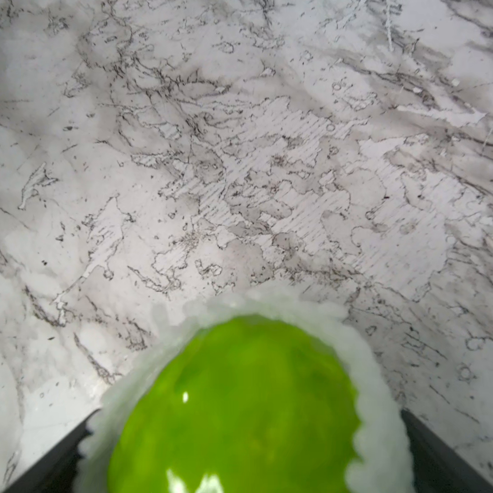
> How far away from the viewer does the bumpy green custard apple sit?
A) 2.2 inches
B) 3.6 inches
A
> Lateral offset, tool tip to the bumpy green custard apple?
left: 0.3 inches
